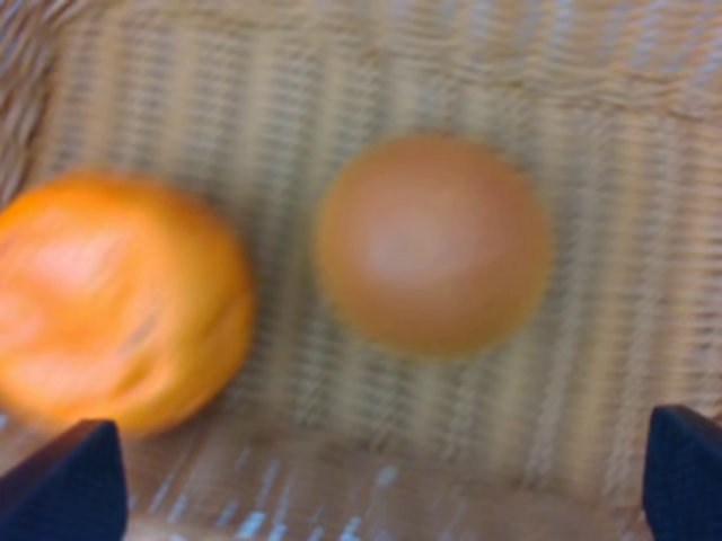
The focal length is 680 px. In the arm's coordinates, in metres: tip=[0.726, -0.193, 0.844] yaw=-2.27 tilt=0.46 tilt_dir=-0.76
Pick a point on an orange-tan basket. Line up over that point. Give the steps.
Orange-tan basket: at (244, 100)
Going straight down, the gripper lands at: (365, 392)
Error right in the image ≈ -0.039 m
Error up in the image ≈ 0.094 m
Image right, in the arm's axes = (cos(yaw), sin(yaw)) = (cos(-2.27), sin(-2.27)) = (-0.644, -0.765)
Image up, in the arm's axes = (-sin(yaw), cos(yaw)) = (0.765, -0.644)
Move = error right × image right + error up × image up = -0.039 × (-0.644, -0.765) + 0.094 × (0.765, -0.644) = (0.097, -0.031) m
New position = tip + move = (0.726, -0.193) + (0.097, -0.031) = (0.823, -0.224) m
Distance to move = √(0.097² + (-0.031)²) = 0.102 m
Lined up before the move (within 0.02 m)? 0.102 ≥ 0.02, so no
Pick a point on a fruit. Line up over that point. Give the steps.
Fruit: at (126, 286)
Going straight down, the gripper lands at: (365, 392)
Error right in the image ≈ -0.058 m
Error up in the image ≈ 0.031 m
Image right, in the arm's axes = (cos(yaw), sin(yaw)) = (cos(-2.27), sin(-2.27)) = (-0.644, -0.765)
Image up, in the arm's axes = (-sin(yaw), cos(yaw)) = (0.765, -0.644)
Move = error right × image right + error up × image up = -0.058 × (-0.644, -0.765) + 0.031 × (0.765, -0.644) = (0.061, 0.024) m
New position = tip + move = (0.726, -0.193) + (0.061, 0.024) = (0.787, -0.169) m
Distance to move = √(0.061² + 0.024²) = 0.066 m
Lined up before the move (within 0.02 m)? 0.066 ≥ 0.02, so no
